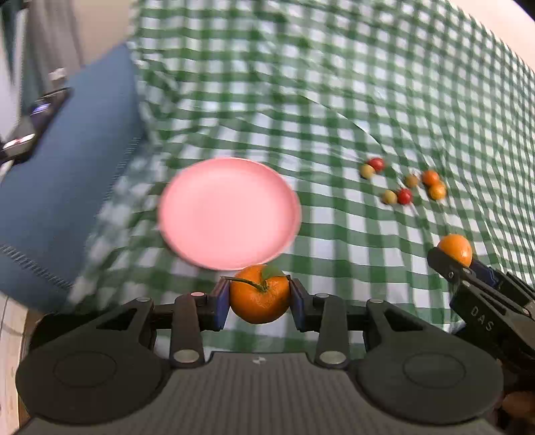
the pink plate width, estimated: 20.1 centimeters
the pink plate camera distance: 36.5 centimeters
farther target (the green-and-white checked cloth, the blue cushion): The green-and-white checked cloth
